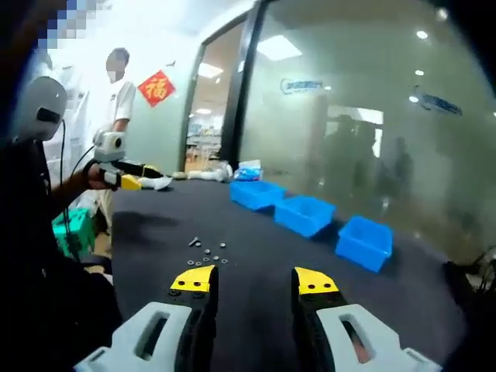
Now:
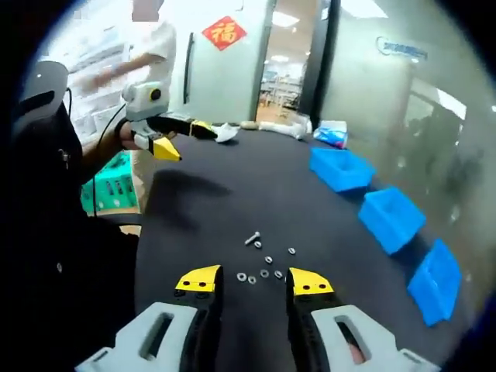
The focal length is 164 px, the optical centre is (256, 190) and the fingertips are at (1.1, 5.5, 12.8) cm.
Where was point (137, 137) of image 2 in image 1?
[107, 174]
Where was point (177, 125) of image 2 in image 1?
[133, 168]
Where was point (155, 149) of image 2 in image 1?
[122, 182]
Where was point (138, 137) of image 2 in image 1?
[108, 174]
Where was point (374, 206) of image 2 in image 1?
[288, 209]
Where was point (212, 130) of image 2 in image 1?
[159, 172]
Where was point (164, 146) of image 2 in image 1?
[129, 178]
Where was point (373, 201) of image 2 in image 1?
[286, 206]
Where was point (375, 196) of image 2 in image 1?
[286, 202]
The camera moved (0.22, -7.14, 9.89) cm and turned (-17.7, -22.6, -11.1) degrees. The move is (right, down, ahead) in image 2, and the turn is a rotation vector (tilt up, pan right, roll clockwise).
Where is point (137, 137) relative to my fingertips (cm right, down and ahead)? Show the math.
Same point in image 1: (107, 174)
Lens distortion: too large to triangulate
Depth ≈ 18.6 cm
Right of the camera ≈ -17.5 cm
Down from the camera ≈ -7.9 cm
From the fingertips = (right, down, depth) − fingertips = (-17.5, -7.9, 18.6) − (1.1, 5.5, 12.8) = (-18.6, -13.4, 5.8) cm
Between the fingers? no
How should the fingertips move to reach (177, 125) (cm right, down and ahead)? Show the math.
Same point in image 1: (133, 168)
Lens distortion: too large to triangulate
Depth ≈ 25.3 cm
Right of the camera ≈ -14.2 cm
Down from the camera ≈ -11.8 cm
From the fingertips = (right, down, depth) − fingertips = (-14.2, -11.8, 25.3) − (1.1, 5.5, 12.8) = (-15.3, -17.3, 12.5) cm
Between the fingers? no
